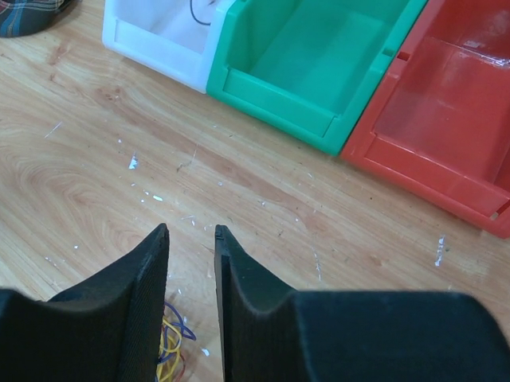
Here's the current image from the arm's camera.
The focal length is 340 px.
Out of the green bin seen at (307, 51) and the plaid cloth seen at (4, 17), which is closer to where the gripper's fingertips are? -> the green bin
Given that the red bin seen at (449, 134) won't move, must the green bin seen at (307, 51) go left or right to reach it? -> right
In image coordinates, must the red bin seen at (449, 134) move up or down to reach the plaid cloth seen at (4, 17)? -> up
